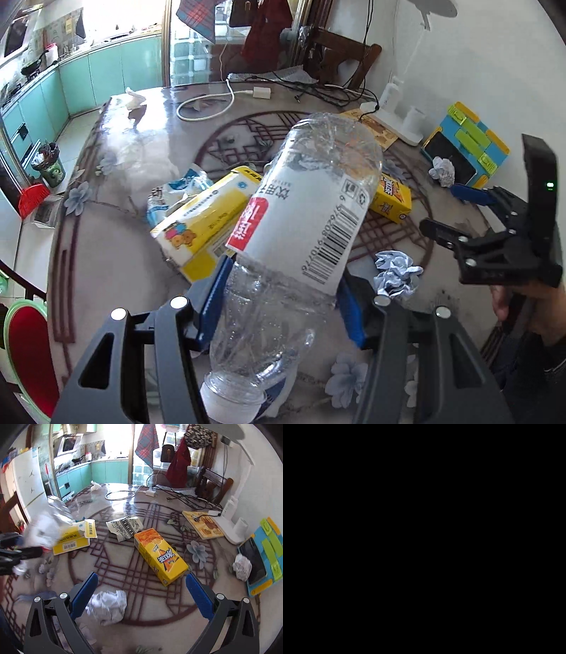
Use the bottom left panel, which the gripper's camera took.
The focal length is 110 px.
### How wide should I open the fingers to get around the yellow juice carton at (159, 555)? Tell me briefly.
Something like 6.4 centimeters.

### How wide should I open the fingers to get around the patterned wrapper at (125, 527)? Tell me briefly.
Something like 8.1 centimeters.

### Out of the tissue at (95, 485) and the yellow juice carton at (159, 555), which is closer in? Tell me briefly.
That would be the yellow juice carton.

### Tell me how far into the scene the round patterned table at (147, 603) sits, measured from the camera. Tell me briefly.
Roughly 18.6 centimeters from the viewpoint.

